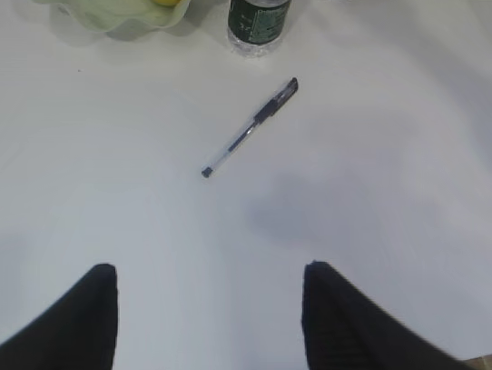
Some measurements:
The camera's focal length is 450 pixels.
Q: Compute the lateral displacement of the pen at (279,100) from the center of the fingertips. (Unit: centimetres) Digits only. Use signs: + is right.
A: +7.7
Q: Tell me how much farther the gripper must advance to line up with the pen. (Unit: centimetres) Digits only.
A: 37.0
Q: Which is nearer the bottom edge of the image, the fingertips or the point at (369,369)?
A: the point at (369,369)
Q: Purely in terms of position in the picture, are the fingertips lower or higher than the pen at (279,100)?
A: lower
